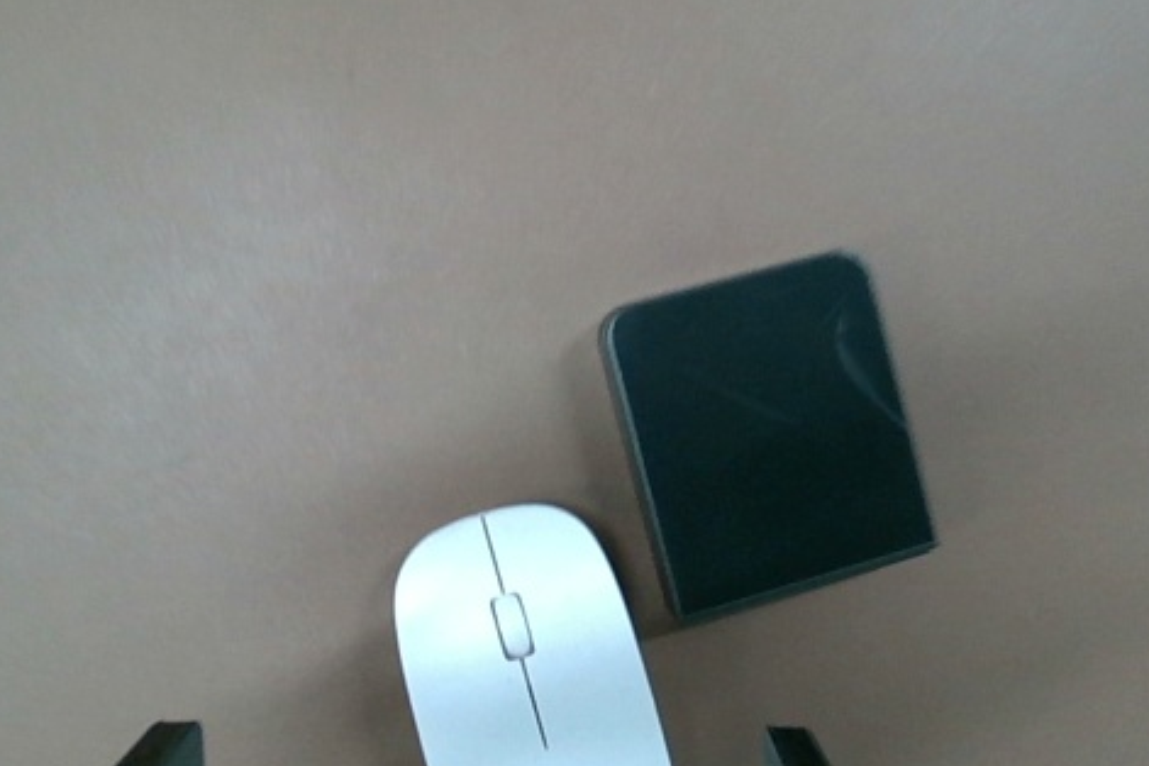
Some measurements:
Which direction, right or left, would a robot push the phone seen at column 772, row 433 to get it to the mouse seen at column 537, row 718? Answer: left
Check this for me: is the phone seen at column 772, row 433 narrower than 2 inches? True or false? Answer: false
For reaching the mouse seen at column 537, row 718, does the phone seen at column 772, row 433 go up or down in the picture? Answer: down
